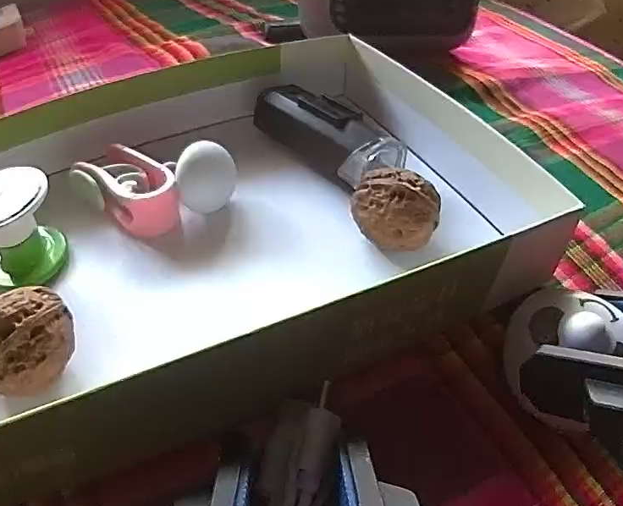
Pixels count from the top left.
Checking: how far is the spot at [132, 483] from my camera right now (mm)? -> The camera is 116 mm from the spot at [132, 483].
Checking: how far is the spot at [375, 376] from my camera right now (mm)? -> The camera is 144 mm from the spot at [375, 376].
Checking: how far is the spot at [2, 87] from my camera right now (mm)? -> The camera is 287 mm from the spot at [2, 87].
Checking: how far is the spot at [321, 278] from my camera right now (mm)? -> The camera is 168 mm from the spot at [321, 278].
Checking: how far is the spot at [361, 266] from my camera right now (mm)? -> The camera is 172 mm from the spot at [361, 266].
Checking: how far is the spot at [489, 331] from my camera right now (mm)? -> The camera is 157 mm from the spot at [489, 331].
